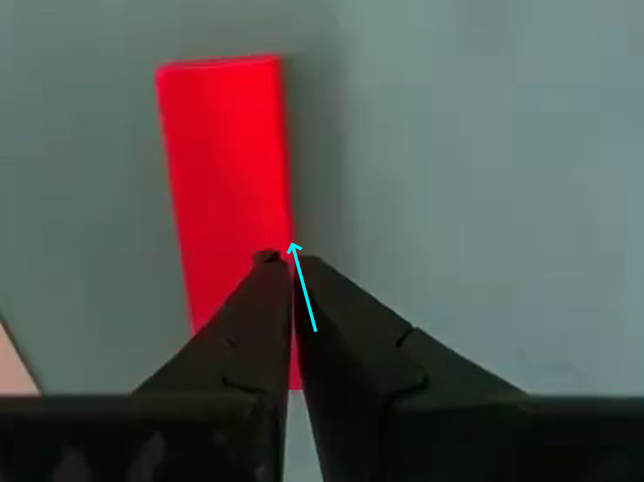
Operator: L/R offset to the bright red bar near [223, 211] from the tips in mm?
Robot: Left 14 mm
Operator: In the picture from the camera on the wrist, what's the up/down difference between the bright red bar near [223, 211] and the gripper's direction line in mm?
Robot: Up 6 mm
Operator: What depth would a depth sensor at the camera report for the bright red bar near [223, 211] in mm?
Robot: About 126 mm
